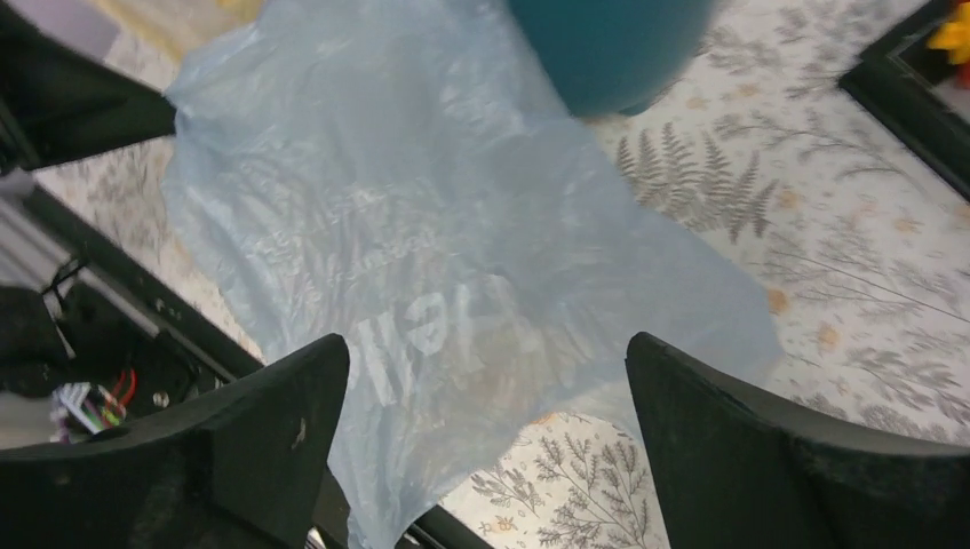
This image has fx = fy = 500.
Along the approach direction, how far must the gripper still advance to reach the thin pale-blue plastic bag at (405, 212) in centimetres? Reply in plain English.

Approx. 12.4 centimetres.

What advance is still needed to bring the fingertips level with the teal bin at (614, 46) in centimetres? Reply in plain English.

Still 21.7 centimetres.

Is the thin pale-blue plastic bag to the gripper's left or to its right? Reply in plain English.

The thin pale-blue plastic bag? left.

